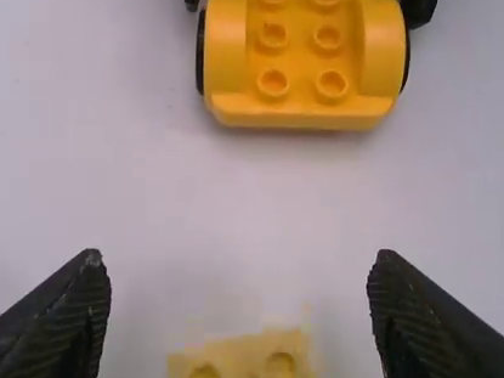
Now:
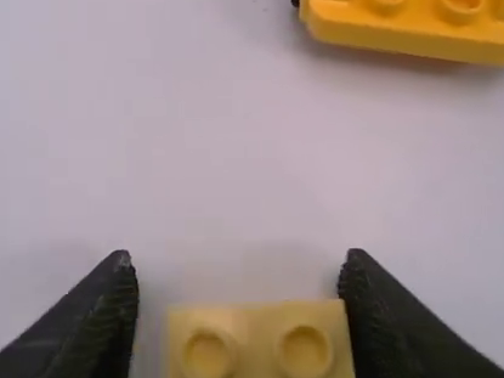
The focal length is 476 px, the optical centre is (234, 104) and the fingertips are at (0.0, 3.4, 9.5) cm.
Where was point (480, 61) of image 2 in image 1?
[352, 128]
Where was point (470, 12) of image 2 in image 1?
[338, 96]
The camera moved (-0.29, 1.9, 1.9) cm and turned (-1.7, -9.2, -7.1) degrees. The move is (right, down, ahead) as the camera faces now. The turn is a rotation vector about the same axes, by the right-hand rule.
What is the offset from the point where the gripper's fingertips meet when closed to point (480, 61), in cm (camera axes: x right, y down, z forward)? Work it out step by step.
In image 1: (352, 128)
Lens distortion: small
Without the rotation = (352, 128) rotated by (1.7, 9.2, 7.1) degrees = (434, 135)
Disparity in y = 135 − 61 = 74 px
Pixels from centre = 135 − 104 = 31 px
Depth = (focal length × move down − pixels from centre × move ahead) ÷ disparity = (476 × 1.9 − 31 × 1.9) ÷ 74 = (904.4 − 58.9) ÷ 74 = 845.5 ÷ 74 = 11.4 cm
Right of the camera = (x − centre x) × depth ÷ focal length = (480 − 234) × 11.4 ÷ 476 = 5.9 cm
Down from the camera = (y − centre y) × depth ÷ focal length = (61 − 104) × 11.4 ÷ 476 = -1.0 cm
From the fingertips = (right, down, depth) − fingertips = (5.9, -1.0, 11.4) − (0.0, 3.4, 9.5) = (5.9, -4.4, 1.9) cm
If I closed now, would that point be between the fingertips? no
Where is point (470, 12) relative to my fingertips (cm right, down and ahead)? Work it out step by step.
In image 1: (338, 96)
Lens distortion: small
Without the rotation = (338, 96) rotated by (1.7, 9.2, 7.1) degrees = (423, 100)
Disparity in y = 100 − 12 = 88 px
Pixels from centre = 100 − 104 = -4 px
Depth = (focal length × move down − pixels from centre × move ahead) ÷ disparity = (476 × 1.9 − (-4) × 1.9) ÷ 88 = (904.4 − (-7.6)) ÷ 88 = 912 ÷ 88 = 10.4 cm
Right of the camera = (x − centre x) × depth ÷ focal length = (470 − 234) × 10.4 ÷ 476 = 5.2 cm
Down from the camera = (y − centre y) × depth ÷ focal length = (12 − 104) × 10.4 ÷ 476 = -2.0 cm
From the fingertips = (right, down, depth) − fingertips = (5.2, -2.0, 10.4) − (0.0, 3.4, 9.5) = (5.2, -5.4, 0.9) cm
If I closed now, would that point be between the fingertips? no
